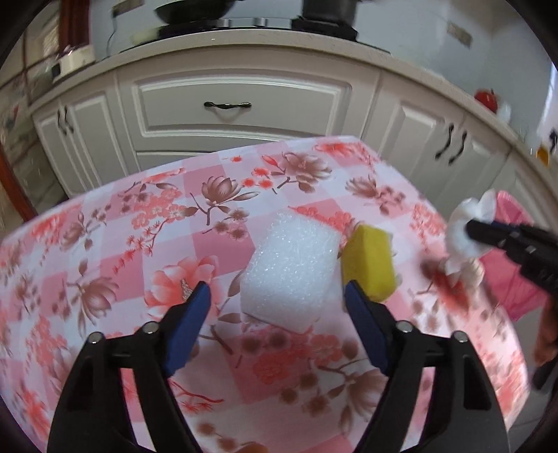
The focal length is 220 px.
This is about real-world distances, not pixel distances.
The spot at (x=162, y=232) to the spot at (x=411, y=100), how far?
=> roughly 23.9 in
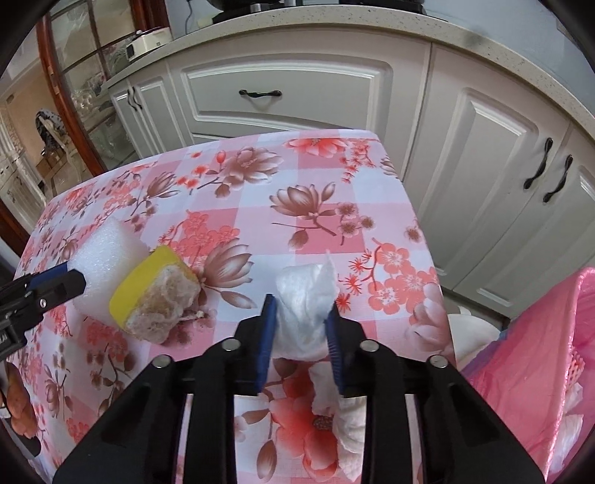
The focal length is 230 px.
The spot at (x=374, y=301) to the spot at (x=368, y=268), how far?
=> roughly 1.1 in
